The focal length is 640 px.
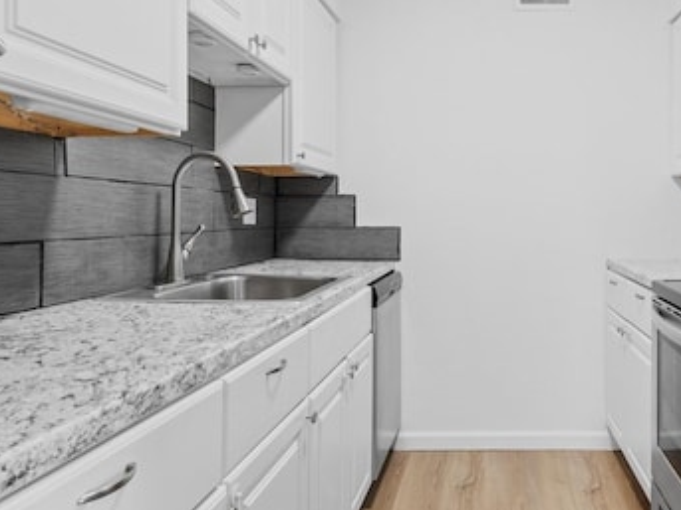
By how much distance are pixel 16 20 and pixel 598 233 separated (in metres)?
2.70

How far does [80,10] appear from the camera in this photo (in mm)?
1193

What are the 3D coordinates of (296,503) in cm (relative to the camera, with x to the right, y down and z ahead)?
(-9, 58, 158)

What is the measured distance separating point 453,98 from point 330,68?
637mm

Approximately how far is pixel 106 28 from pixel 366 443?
1.73 meters

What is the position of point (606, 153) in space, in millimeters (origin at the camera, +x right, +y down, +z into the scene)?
(1352, -513, 3024)

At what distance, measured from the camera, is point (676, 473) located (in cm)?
163

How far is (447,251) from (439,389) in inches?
27.9

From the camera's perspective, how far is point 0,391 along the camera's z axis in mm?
894

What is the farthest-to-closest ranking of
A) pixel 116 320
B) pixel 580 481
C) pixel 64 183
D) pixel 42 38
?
pixel 580 481 → pixel 64 183 → pixel 116 320 → pixel 42 38

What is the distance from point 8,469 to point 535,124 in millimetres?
2876

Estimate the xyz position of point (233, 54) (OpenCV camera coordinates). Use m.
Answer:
(-0.32, -0.63, 2.02)

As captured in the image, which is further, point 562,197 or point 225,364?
point 562,197

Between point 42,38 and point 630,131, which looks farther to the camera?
point 630,131

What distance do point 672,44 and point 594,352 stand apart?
1.59 m

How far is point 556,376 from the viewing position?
10.2 feet

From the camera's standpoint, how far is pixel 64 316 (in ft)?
5.00

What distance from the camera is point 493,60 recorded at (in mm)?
3102

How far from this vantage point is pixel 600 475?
274 centimetres

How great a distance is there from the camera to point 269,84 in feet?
8.03

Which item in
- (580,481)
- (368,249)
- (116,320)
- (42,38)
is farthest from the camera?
(368,249)

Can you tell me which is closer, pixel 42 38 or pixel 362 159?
pixel 42 38

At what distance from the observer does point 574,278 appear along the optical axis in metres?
3.08
